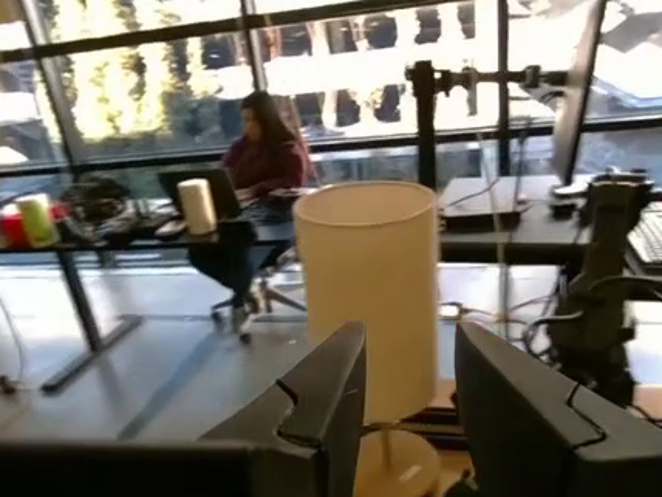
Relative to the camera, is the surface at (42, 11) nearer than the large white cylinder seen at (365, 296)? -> No.
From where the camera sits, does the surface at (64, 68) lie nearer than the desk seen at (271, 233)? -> No.
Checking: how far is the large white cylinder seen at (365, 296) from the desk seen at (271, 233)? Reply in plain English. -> Just about 1.58 metres.
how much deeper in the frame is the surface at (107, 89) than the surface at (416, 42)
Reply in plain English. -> About 0.52 metres.
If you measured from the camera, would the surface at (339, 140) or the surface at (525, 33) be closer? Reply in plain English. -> The nearer one is the surface at (525, 33).
